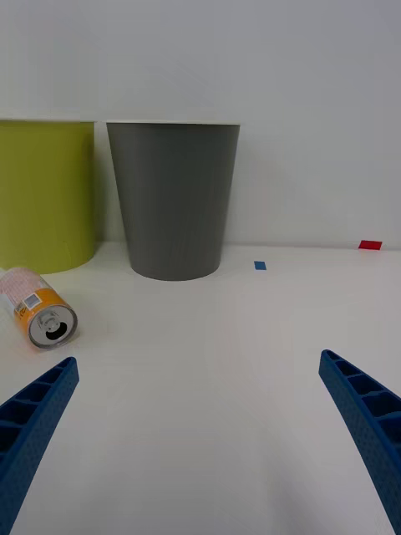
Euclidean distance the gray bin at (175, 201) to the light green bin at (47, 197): 18.9 centimetres.
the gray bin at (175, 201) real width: 16.8 centimetres.
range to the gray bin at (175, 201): 45.3 centimetres.
